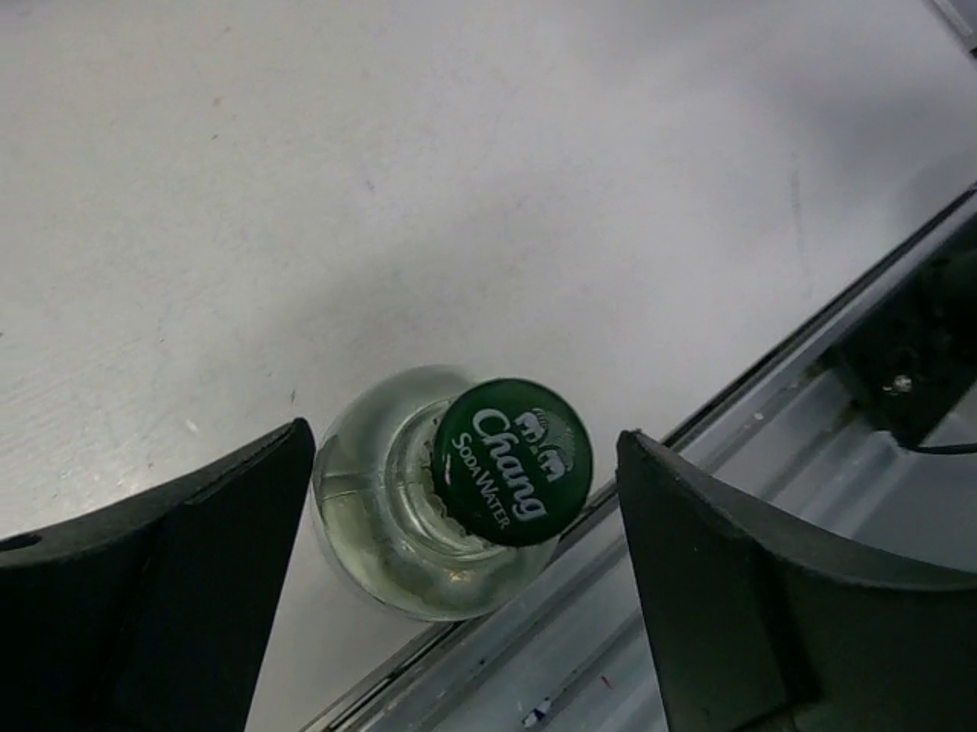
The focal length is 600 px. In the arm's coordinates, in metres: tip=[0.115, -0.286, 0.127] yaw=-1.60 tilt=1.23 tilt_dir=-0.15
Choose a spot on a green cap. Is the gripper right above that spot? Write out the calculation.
Green cap: pixel (513, 456)
Where the gripper would land: (462, 440)
Offset right in the picture ≈ -0.007 m, ignoring height (the point only appears right of the landing spot because of the viewpoint)
Offset up in the picture ≈ -0.014 m
Picture right, in the arm's axes = (cos(yaw), sin(yaw)) = (cos(-1.60), sin(-1.60)) = (-0.029, -1.000)
Picture up, in the arm's axes = (-sin(yaw), cos(yaw)) = (1.000, -0.029)
Move = offset right × picture right + offset up × picture up = -0.007 × (-0.029, -1.000) + (-0.014) × (1.000, -0.029) = (-0.014, 0.007) m
New position = tip + move = (0.115, -0.286) + (-0.014, 0.007) = (0.101, -0.279) m
Distance to move = √((-0.014)² + 0.007²) = 0.016 m
Lined up (within 0.02 m)? 0.016 < 0.02, so yes
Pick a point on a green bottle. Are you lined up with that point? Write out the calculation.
Green bottle: pixel (452, 479)
Where the gripper would land: (462, 440)
Offset right in the picture ≈ -0.015 m
Offset up in the picture ≈ -0.017 m
Picture right, in the arm's axes = (cos(yaw), sin(yaw)) = (cos(-1.60), sin(-1.60)) = (-0.029, -1.000)
Picture up, in the arm's axes = (-sin(yaw), cos(yaw)) = (1.000, -0.029)
Move = offset right × picture right + offset up × picture up = -0.015 × (-0.029, -1.000) + (-0.017) × (1.000, -0.029) = (-0.017, 0.015) m
New position = tip + move = (0.115, -0.286) + (-0.017, 0.015) = (0.098, -0.271) m
Distance to move = √((-0.017)² + 0.015²) = 0.023 m
Lined up (within 0.02 m)? 0.023 ≥ 0.02, so no
